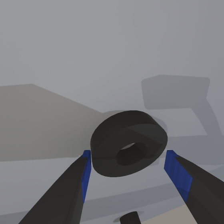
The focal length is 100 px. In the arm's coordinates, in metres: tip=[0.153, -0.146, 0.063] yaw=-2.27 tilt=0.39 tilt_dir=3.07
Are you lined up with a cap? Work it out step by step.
Cap: pixel (130, 218)
Going straight down, the gripper lands at: (121, 142)
Error right in the image ≈ 0.043 m
Error up in the image ≈ -0.279 m
Image right, in the arm's axes = (cos(yaw), sin(yaw)) = (cos(-2.27), sin(-2.27)) = (-0.644, -0.765)
Image up, in the arm's axes = (-sin(yaw), cos(yaw)) = (0.765, -0.644)
Move = error right · image right + error up · image up = 0.043 · (-0.644, -0.765) + (-0.279) · (0.765, -0.644) = (-0.241, 0.147) m
Goal = tip + move = (0.153, -0.146) + (-0.241, 0.147) = (-0.088, 0.001) m
Length of the move = √((-0.241)² + 0.147²) = 0.282 m
Lined up (within 0.02 m)? 0.282 ≥ 0.02, so no
